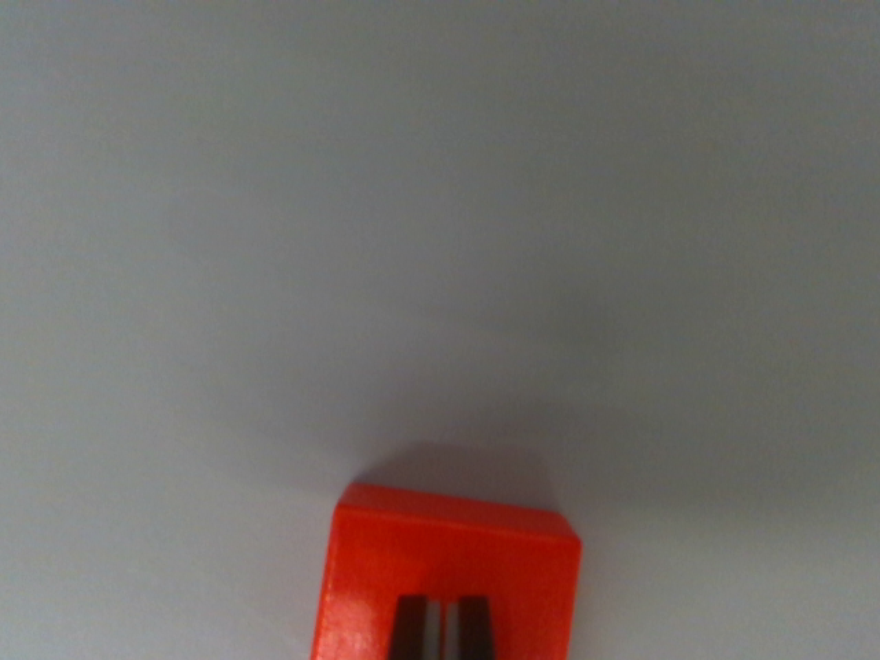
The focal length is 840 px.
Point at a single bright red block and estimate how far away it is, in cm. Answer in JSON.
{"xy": [447, 571], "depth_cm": 14.6}
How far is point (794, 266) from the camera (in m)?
0.166
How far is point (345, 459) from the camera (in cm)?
16.5
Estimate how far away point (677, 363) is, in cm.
16.6
